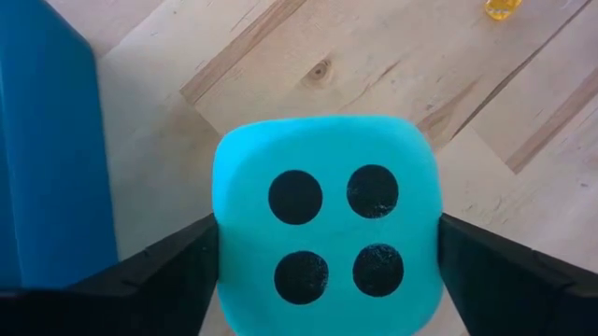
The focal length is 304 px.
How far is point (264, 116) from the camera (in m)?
0.176
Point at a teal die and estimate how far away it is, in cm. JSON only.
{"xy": [326, 224], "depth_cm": 9.6}
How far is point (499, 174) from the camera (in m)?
0.181
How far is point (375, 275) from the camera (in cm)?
9.7
